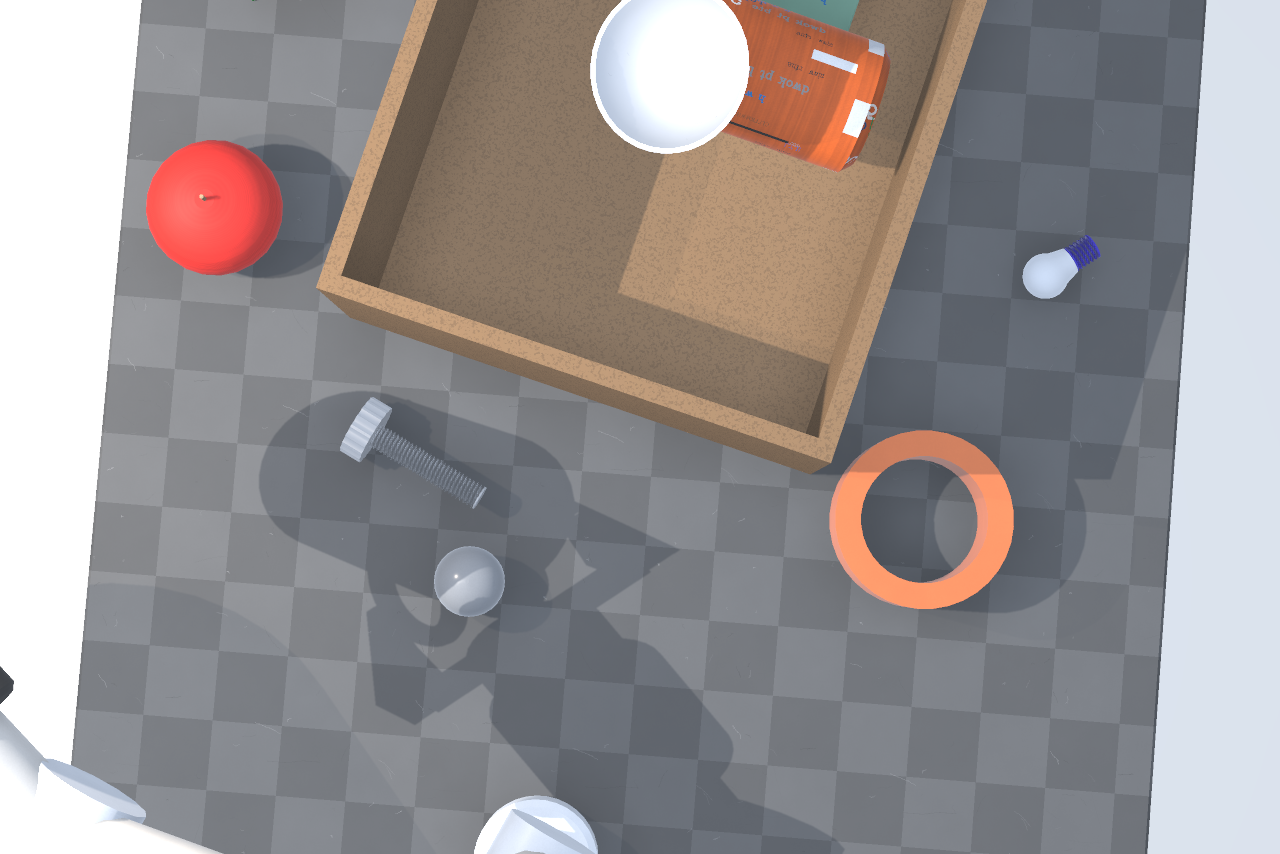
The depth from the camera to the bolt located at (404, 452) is 1.6 metres.
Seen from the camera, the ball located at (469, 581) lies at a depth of 1.5 metres.
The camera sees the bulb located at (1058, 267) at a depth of 1.6 metres.
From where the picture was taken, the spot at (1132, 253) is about 1.6 metres away.
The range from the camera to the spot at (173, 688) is 1.6 metres.
